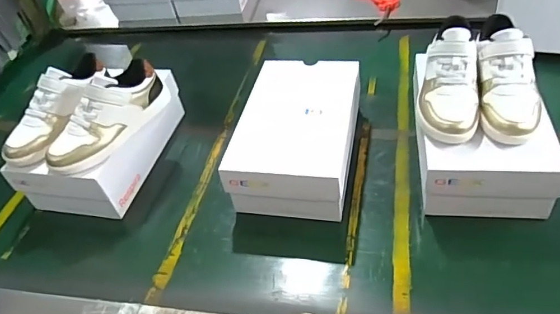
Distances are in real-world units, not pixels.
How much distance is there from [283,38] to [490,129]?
65.1cm

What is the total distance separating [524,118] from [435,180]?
6.16 inches

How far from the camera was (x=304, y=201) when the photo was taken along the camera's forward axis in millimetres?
685

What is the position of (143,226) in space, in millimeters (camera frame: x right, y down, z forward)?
(-249, 127, 830)

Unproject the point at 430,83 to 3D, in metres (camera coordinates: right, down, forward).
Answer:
(0.239, -0.117, 0.699)

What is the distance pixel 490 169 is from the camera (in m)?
0.62

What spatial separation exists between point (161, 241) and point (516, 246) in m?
0.60

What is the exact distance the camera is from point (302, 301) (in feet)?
2.07

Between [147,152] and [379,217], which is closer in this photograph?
[379,217]

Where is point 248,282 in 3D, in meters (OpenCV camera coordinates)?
(-0.045, 0.186, 0.671)

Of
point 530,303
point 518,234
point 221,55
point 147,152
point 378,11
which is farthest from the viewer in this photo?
point 221,55

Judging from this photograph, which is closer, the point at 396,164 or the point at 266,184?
the point at 266,184

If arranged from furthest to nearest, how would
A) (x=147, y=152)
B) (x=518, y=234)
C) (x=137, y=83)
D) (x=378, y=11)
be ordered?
(x=378, y=11) → (x=147, y=152) → (x=137, y=83) → (x=518, y=234)

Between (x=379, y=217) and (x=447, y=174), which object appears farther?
(x=379, y=217)

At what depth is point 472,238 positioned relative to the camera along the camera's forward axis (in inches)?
26.41

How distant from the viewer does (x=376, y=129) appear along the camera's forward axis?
873mm

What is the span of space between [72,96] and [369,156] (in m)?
0.53

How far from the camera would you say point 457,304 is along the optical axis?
24.33 inches

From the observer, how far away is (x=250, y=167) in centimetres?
69.6

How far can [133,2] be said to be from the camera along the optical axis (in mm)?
1253

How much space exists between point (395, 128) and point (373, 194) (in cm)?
17.8

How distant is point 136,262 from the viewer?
803 millimetres

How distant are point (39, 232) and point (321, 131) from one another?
1.746 ft
